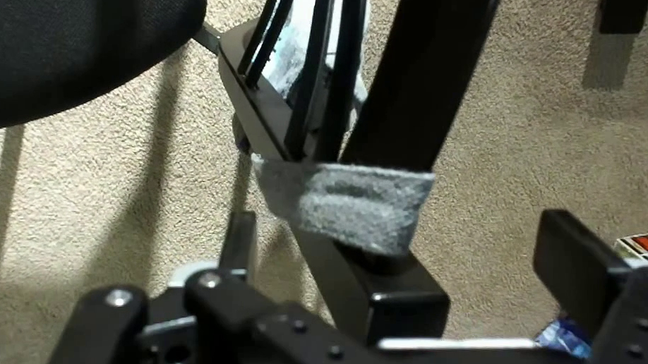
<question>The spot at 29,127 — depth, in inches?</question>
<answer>39.0</answer>
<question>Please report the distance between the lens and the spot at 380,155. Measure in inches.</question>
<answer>6.2</answer>
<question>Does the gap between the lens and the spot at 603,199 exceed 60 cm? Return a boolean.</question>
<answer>true</answer>
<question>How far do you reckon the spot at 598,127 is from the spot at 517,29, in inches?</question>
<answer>11.4</answer>
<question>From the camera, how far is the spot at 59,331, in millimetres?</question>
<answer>1168</answer>
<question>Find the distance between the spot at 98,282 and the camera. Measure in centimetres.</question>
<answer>113.2</answer>
